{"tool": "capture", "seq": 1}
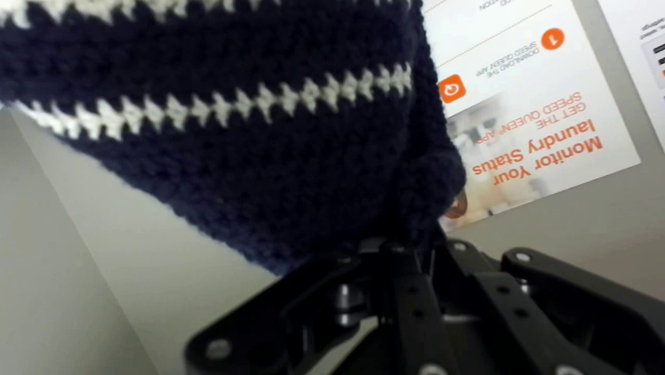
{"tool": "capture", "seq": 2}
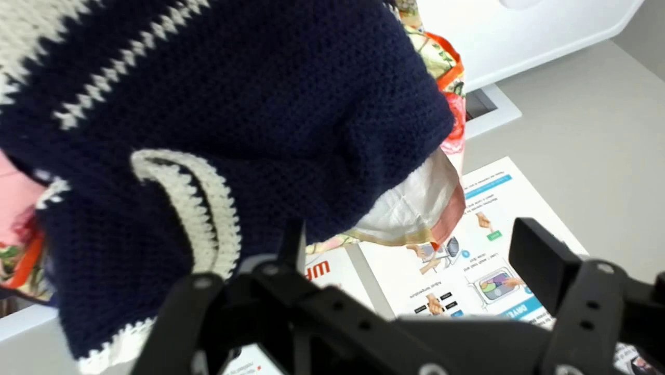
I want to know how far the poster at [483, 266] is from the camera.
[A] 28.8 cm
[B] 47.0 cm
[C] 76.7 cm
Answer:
C
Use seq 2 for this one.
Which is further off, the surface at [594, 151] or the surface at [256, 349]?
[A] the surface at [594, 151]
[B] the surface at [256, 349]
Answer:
A
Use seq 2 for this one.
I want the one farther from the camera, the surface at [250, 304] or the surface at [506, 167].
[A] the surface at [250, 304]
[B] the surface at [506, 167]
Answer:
B
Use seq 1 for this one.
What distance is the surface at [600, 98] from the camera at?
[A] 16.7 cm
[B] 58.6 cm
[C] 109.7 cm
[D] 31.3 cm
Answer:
B
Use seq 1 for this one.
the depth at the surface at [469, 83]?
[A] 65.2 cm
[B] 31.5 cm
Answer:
A
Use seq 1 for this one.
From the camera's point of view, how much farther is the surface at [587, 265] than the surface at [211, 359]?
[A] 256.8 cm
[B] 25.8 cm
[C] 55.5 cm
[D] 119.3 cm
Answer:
C
